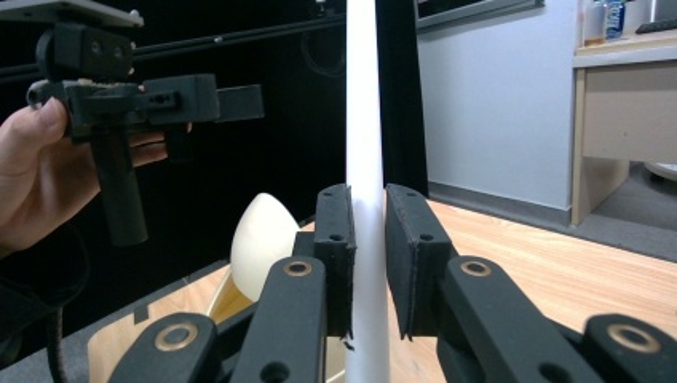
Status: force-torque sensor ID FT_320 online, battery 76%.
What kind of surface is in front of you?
A light wood-grain tabletop
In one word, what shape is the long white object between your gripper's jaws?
Cylindrical
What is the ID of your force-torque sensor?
The force-torque sensor ID is FT_320.
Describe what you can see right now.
Black gripper jaws are around a white upright pole over a wood-grain table, with a hand holding a black device on the left and a desk in the background on the right.
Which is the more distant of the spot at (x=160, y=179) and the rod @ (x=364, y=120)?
the spot at (x=160, y=179)
